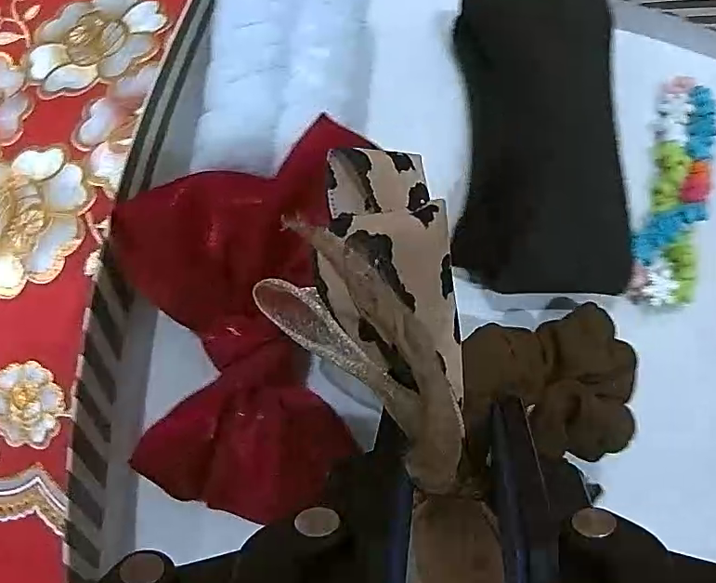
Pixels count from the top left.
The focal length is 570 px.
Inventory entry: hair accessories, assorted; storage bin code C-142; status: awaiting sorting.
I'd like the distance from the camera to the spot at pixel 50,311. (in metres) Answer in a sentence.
Along the camera's viewing axis, the spot at pixel 50,311 is 0.173 m out.
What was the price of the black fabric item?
The photo cannot show that.
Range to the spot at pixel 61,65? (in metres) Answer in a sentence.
Relative to the camera, the spot at pixel 61,65 sits at a depth of 0.195 m.
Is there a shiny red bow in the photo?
Yes, a shiny red bow is visible.
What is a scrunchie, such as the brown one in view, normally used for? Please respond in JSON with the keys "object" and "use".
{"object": "scrunchie", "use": "tying back hair"}
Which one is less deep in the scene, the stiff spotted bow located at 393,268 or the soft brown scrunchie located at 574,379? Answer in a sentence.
From the camera's viewpoint, the closer of the stiff spotted bow located at 393,268 and the soft brown scrunchie located at 574,379 is the stiff spotted bow.
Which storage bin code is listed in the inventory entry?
C-142
